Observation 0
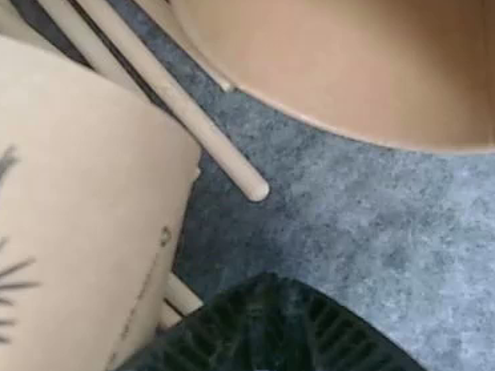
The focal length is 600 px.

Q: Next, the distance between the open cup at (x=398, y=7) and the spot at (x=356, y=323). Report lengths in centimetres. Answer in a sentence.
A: The real-world distance between the open cup at (x=398, y=7) and the spot at (x=356, y=323) is approximately 7.1cm.
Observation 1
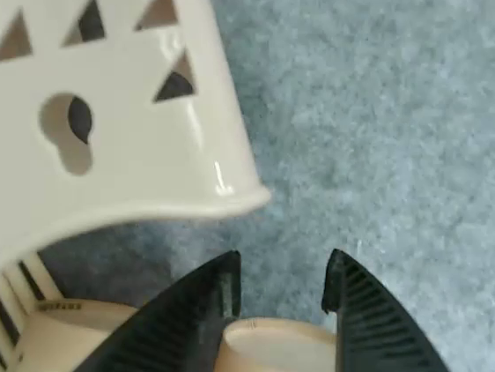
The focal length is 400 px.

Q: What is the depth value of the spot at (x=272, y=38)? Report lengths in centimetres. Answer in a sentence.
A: The camera sees the spot at (x=272, y=38) at a depth of 16.3cm.
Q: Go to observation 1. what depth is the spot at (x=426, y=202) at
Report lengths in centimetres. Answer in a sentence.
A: Relative to the camera, the spot at (x=426, y=202) sits at a depth of 17.1cm.
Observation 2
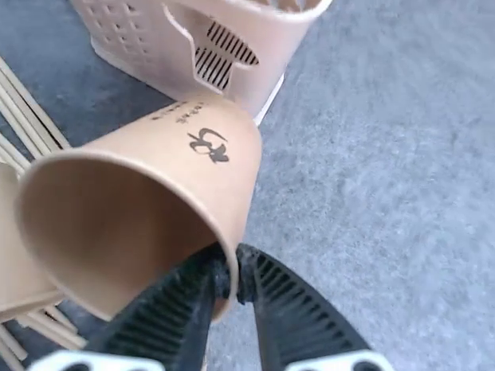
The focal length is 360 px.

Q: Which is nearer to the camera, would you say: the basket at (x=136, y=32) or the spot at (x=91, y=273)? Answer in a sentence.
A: Between the basket at (x=136, y=32) and the spot at (x=91, y=273), the one closer to the camera is the spot at (x=91, y=273).
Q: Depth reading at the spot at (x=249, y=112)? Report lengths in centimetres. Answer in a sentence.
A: From where the picture was taken, the spot at (x=249, y=112) is about 24.1cm away.
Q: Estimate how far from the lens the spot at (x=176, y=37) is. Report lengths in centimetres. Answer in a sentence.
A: Looking through the camera, the spot at (x=176, y=37) is about 18.4cm away.
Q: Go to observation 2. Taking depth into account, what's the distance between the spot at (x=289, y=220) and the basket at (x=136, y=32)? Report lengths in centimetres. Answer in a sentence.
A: The basket at (x=136, y=32) lies at a distance from the spot at (x=289, y=220) of about 16.6cm.
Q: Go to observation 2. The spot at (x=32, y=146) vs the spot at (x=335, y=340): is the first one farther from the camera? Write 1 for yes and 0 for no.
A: 1
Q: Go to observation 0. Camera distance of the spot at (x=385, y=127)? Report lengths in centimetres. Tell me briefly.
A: The camera is separated from the spot at (x=385, y=127) by 12.5cm.
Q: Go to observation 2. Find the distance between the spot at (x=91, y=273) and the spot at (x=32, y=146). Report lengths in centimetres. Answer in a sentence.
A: A string stretched from the spot at (x=91, y=273) to the spot at (x=32, y=146) would measure 15.4cm.
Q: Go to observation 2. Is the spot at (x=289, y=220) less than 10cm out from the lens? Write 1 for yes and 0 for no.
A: 0
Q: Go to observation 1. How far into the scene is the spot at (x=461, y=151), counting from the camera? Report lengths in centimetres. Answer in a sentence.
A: The image puts the spot at (x=461, y=151) at a depth of 17.0cm.
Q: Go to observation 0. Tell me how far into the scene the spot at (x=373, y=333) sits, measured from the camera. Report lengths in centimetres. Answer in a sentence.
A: Along the camera's viewing axis, the spot at (x=373, y=333) is 10.5cm out.
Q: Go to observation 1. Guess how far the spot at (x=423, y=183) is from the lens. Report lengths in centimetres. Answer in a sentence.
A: Relative to the camera, the spot at (x=423, y=183) sits at a depth of 17.0cm.
